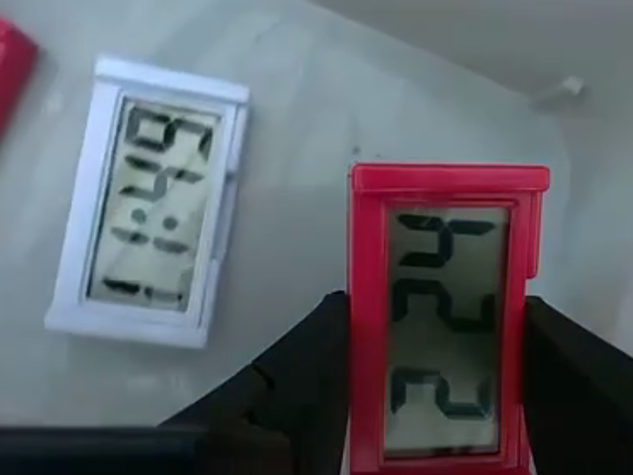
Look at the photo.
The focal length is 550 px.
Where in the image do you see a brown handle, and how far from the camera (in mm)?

Brown handle not found.

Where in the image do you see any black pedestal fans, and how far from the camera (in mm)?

Not in the image.

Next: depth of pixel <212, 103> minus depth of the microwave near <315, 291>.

Not in view.

what's the gap in depth from pixel <401, 214> to pixel <36, 294>

47mm.

